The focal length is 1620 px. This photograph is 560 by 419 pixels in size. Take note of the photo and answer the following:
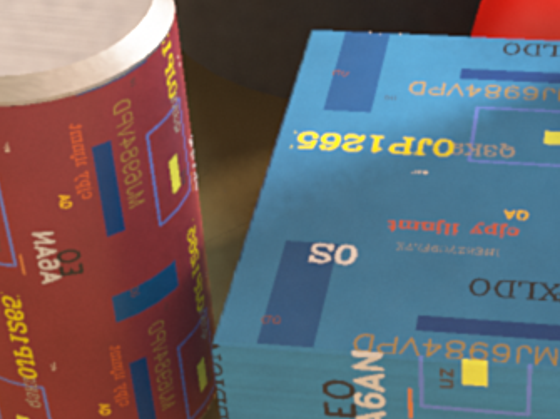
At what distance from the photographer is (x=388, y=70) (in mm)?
438

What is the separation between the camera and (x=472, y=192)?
39.4 centimetres

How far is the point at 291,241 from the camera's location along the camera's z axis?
0.384 metres

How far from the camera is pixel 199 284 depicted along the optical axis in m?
0.404

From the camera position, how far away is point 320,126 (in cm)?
42.0

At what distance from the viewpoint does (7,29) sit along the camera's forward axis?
1.170 ft

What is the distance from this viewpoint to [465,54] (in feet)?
1.451

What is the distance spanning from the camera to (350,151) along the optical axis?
41.1cm
